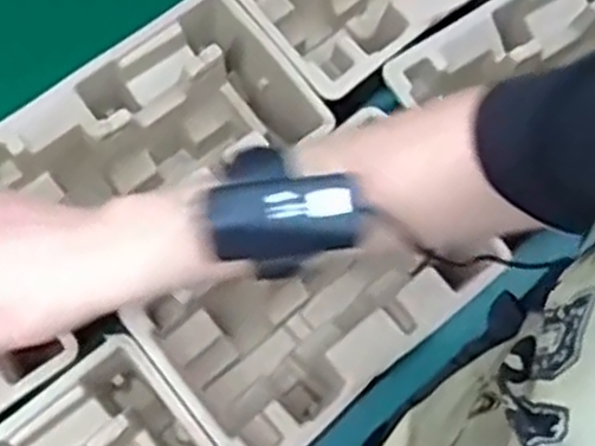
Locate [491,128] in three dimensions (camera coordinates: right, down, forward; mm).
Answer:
(89, -44, 407)

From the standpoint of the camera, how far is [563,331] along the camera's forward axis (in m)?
0.30

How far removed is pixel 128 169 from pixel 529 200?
35.0 centimetres

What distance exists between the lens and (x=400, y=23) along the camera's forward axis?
24.91 inches

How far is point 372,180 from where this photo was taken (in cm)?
43.4

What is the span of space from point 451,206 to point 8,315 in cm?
21.4

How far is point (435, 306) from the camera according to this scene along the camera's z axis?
58.0cm

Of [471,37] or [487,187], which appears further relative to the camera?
[471,37]

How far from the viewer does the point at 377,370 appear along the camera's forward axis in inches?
22.43

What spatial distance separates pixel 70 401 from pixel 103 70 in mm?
231

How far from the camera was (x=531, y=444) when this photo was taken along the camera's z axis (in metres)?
0.28

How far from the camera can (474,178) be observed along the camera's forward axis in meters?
0.41

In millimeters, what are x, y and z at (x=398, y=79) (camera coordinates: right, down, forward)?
(70, -101, 617)

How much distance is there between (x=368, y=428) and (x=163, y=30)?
0.31 m

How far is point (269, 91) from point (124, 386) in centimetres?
24.0

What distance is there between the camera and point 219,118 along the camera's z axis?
0.67 meters

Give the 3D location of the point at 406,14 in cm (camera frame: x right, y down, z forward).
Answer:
(8.0, -15.4, 64.3)

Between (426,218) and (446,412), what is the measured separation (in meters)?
0.10

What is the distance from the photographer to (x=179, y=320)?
23.15 inches
